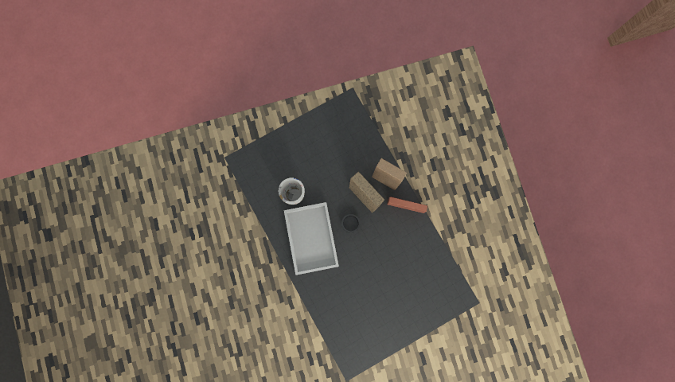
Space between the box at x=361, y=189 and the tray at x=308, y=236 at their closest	63 millimetres
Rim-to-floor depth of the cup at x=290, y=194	78 millimetres
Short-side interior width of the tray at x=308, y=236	86 millimetres
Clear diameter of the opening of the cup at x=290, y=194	46 millimetres
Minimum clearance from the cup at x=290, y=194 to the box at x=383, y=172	155 millimetres
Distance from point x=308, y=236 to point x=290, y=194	105 millimetres
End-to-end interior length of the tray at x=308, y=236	135 millimetres
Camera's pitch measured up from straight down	8 degrees
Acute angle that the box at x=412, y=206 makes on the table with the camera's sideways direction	13 degrees
